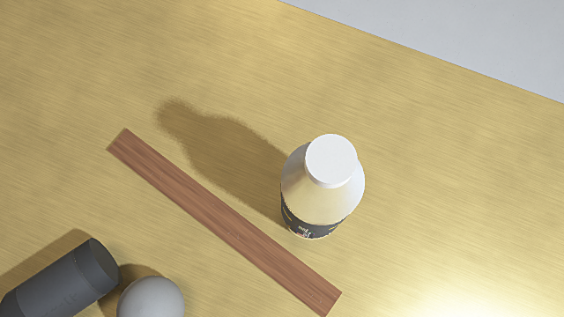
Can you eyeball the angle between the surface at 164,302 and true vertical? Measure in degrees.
51 deg
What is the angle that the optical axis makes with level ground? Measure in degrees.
75 deg
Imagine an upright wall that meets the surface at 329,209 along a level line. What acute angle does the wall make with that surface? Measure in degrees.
23 deg
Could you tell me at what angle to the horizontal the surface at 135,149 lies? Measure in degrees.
0 deg
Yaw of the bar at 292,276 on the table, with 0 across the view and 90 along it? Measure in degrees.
37 deg
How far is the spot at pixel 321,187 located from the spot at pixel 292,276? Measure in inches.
7 inches
